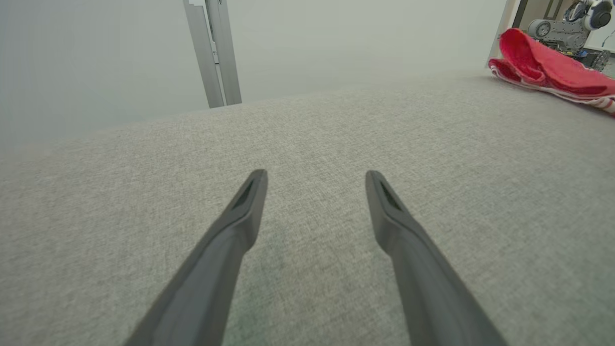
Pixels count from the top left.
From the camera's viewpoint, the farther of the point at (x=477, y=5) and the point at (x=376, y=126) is the point at (x=477, y=5).
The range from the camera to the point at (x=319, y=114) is 243 mm.
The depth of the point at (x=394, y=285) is 102 mm.
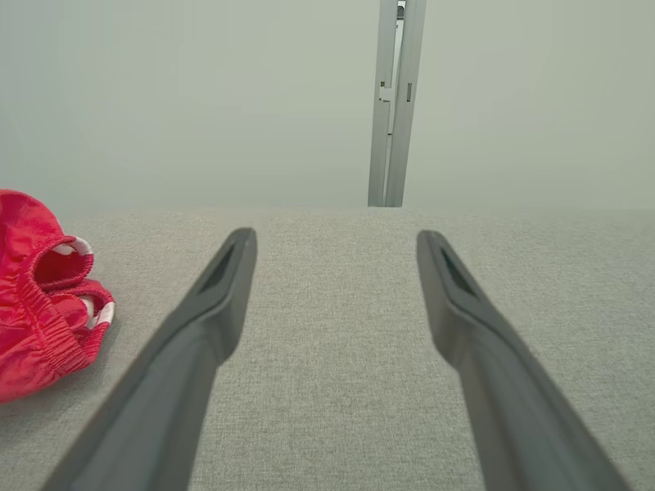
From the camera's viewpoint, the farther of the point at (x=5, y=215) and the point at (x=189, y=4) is the point at (x=189, y=4).
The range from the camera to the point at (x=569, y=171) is 870 mm.
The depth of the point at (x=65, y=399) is 265 mm.
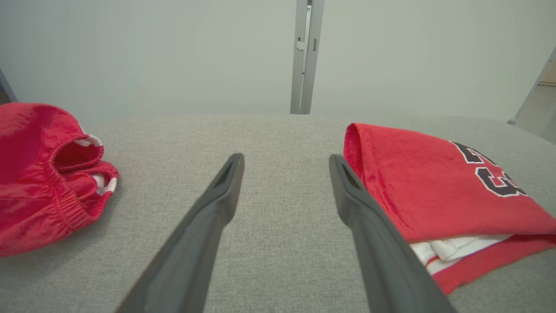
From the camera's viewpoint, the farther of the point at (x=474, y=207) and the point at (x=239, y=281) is the point at (x=474, y=207).
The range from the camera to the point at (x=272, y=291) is 181 mm.
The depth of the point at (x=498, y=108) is 865 mm.
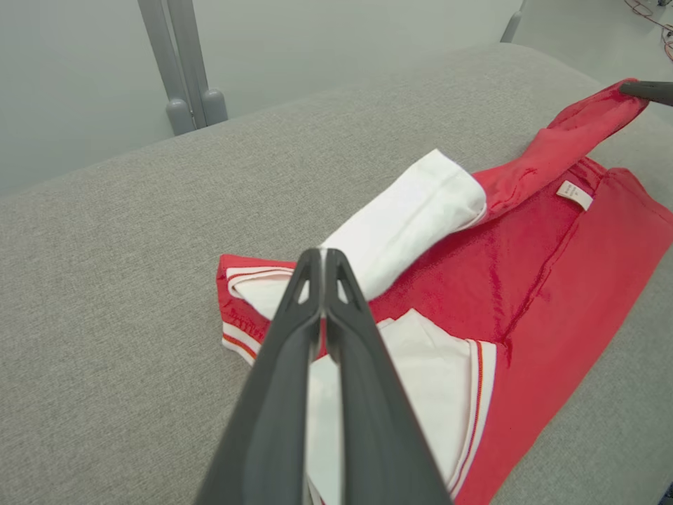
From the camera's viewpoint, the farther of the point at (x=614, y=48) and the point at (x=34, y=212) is the point at (x=614, y=48).
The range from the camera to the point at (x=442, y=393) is 225 mm.
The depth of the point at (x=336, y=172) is 339 mm.
